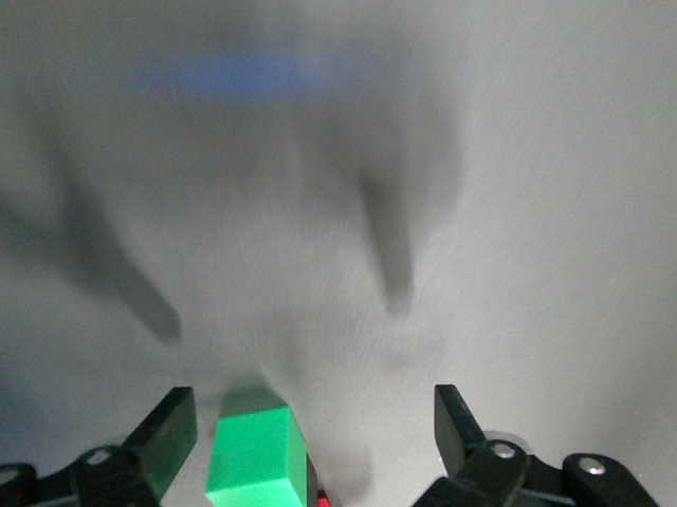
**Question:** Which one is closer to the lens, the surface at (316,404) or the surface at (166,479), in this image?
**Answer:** surface at (166,479)

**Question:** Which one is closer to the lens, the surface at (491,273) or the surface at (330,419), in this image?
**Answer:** surface at (491,273)

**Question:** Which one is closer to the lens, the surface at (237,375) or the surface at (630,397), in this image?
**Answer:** surface at (237,375)

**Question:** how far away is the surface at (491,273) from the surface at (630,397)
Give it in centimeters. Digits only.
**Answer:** 13.4

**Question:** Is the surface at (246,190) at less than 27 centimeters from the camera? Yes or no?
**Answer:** yes

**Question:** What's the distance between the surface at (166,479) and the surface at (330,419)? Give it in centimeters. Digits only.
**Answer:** 9.0

